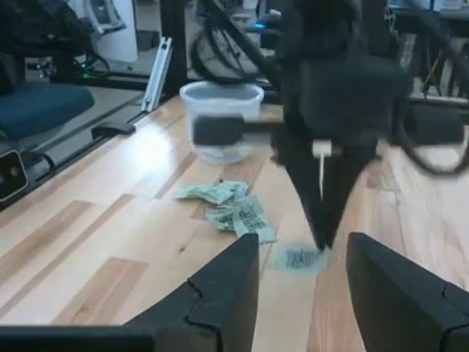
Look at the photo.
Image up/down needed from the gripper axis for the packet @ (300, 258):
Down
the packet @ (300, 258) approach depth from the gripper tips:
20 centimetres
